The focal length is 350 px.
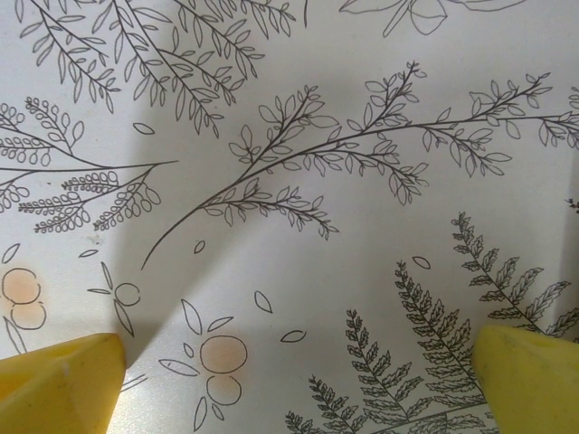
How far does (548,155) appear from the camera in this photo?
0.089 m

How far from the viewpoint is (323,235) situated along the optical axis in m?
0.092

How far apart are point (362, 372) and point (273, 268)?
37mm

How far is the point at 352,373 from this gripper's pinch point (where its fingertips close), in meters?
0.016

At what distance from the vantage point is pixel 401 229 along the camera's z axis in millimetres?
91

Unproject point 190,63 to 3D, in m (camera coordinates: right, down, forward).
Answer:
(-0.026, -0.039, 0.090)

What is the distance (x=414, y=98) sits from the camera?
8.9 centimetres

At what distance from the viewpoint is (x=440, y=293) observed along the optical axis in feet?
0.303

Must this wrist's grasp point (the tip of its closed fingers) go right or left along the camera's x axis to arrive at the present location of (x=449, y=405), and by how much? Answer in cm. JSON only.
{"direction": "right", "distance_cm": 4.1}

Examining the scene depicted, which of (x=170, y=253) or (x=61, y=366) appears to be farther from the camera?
(x=170, y=253)

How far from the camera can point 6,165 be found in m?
0.093

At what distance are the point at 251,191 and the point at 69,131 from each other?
0.051 metres

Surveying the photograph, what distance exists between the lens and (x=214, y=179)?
91 mm

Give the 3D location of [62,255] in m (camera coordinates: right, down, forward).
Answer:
(-0.062, 0.010, 0.094)

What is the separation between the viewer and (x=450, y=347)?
93mm

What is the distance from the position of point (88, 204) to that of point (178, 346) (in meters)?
0.045

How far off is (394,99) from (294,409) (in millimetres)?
86

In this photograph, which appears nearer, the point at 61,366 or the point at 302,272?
the point at 61,366

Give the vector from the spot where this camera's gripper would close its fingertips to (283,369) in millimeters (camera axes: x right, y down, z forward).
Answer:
(-4, 7, 1)

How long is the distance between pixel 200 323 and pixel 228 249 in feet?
0.071

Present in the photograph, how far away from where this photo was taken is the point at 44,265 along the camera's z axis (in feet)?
0.309

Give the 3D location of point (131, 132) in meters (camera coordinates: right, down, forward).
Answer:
(-0.042, -0.022, 0.091)

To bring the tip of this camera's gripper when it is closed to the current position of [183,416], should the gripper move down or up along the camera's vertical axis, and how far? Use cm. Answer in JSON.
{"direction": "down", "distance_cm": 2.1}

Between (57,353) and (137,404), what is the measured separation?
0.029 meters
